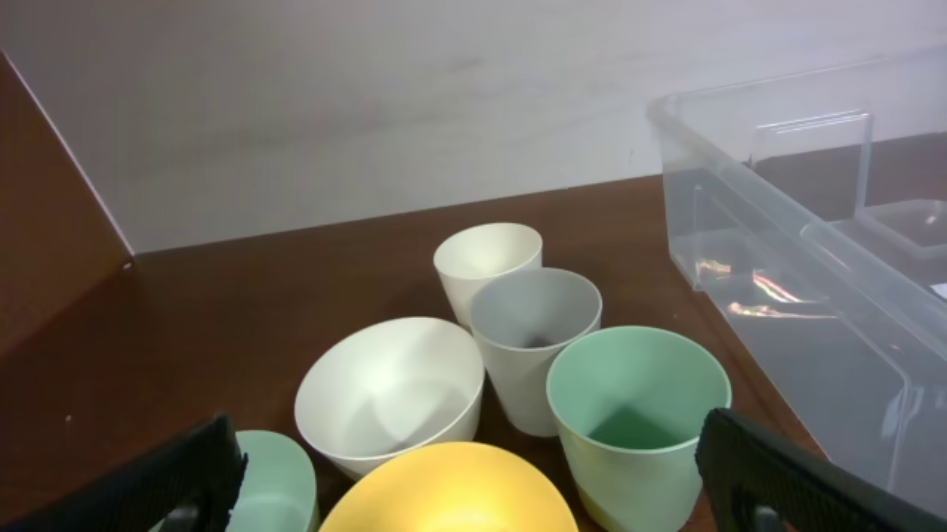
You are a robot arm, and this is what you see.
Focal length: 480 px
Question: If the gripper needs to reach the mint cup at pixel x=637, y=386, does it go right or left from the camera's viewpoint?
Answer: right

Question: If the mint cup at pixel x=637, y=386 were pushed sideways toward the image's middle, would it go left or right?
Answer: left

